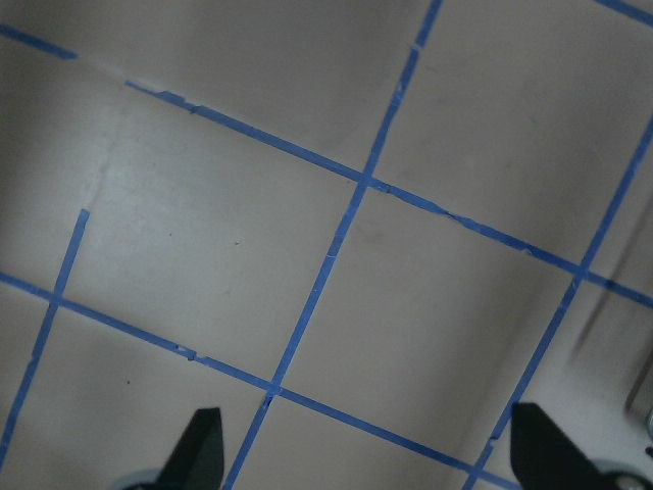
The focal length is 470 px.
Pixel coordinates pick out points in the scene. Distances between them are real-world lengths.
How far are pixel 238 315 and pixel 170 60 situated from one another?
0.26 meters

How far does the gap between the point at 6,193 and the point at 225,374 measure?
0.948 feet

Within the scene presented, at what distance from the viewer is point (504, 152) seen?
0.46 meters

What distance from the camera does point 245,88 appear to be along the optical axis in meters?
0.46

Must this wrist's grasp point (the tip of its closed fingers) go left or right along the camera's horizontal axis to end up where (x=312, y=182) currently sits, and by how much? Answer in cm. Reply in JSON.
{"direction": "left", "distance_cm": 2.8}

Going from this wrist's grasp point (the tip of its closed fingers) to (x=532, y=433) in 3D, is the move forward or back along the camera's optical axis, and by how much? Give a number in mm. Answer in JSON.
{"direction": "back", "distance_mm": 30}

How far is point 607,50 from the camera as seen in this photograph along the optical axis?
1.467 ft

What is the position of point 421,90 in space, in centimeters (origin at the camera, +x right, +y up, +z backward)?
(8.9, 14.8, -45.6)

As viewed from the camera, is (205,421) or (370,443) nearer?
(205,421)

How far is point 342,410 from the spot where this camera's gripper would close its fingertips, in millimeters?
365

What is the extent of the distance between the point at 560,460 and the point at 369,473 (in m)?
0.45

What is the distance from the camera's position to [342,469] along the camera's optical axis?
20.29 inches

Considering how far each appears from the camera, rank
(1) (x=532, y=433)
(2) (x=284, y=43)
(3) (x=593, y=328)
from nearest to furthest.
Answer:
(1) (x=532, y=433), (2) (x=284, y=43), (3) (x=593, y=328)

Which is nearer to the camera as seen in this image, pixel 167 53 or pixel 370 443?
pixel 167 53

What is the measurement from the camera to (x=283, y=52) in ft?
1.49

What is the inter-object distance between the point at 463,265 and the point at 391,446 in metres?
0.21

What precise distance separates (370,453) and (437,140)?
336 millimetres

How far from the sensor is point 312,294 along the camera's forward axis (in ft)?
1.60

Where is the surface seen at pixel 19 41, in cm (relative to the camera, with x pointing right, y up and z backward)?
(-29.9, 19.7, -45.6)

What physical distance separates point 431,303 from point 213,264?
0.741ft

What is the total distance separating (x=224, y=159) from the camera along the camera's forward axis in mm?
469

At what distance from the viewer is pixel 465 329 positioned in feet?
1.61

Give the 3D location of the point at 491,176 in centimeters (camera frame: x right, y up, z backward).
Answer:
(16.0, 6.8, -46.6)

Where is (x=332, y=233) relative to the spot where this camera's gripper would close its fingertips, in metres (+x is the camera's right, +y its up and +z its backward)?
(-0.008, 0.069, -0.318)

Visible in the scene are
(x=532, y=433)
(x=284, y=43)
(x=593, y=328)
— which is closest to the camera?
(x=532, y=433)

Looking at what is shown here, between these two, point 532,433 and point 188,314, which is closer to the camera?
point 532,433

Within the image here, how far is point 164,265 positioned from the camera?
1.595 ft
